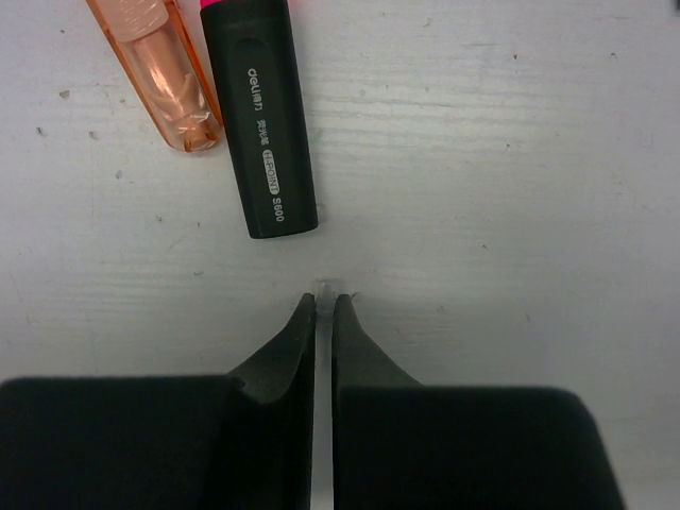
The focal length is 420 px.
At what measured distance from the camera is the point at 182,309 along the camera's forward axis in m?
0.15

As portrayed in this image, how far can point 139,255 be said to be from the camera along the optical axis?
5.85 inches

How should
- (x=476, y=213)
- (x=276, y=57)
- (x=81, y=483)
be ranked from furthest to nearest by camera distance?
(x=476, y=213), (x=276, y=57), (x=81, y=483)

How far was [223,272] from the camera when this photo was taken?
15.0 centimetres

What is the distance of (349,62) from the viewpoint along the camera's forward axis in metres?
0.14

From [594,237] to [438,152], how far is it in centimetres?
6.6

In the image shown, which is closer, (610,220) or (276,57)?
(276,57)

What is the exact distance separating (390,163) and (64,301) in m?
0.13

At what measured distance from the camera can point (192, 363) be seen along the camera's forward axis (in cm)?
15.5

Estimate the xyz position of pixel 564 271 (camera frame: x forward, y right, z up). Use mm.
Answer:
(152, 80, -5)

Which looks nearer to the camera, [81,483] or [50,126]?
[81,483]

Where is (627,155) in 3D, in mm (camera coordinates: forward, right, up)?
(146, 100, 37)

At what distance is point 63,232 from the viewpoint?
14.7 cm

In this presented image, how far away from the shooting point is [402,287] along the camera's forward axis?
152 millimetres

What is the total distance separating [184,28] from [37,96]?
0.190 ft

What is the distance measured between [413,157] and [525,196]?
0.140ft

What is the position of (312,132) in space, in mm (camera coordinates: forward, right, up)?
(144, -12, 44)

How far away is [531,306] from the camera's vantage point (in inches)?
6.04

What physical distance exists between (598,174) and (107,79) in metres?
0.17

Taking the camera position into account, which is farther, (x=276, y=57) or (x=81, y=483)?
(x=276, y=57)

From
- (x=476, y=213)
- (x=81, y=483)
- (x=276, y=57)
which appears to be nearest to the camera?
(x=81, y=483)

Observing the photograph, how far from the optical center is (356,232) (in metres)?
0.15

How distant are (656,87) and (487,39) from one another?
2.44 inches
